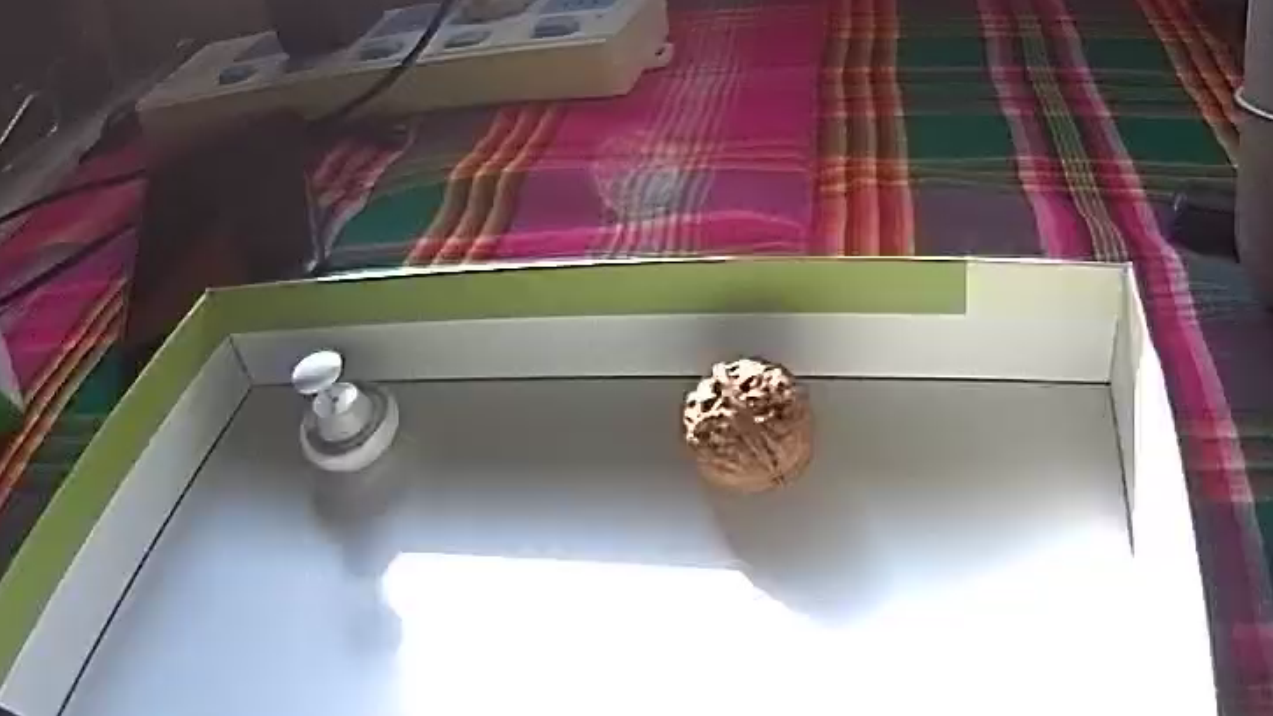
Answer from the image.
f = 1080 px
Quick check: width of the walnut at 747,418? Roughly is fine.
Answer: 3 cm
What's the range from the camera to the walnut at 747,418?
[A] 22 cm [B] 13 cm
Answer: A
